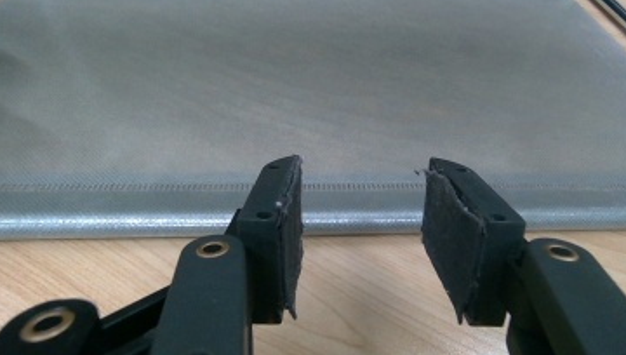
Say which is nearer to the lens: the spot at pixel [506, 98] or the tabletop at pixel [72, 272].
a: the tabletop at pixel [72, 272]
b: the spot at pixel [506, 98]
a
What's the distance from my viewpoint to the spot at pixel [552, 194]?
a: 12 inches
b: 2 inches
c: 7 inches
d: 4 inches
c
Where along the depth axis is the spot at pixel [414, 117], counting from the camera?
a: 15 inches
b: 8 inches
b
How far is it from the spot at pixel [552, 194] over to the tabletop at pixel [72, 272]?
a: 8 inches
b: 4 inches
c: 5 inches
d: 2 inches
a
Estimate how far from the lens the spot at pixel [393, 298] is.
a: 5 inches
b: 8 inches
a
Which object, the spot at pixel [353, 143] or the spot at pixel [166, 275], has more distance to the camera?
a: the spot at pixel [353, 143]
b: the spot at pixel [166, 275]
a
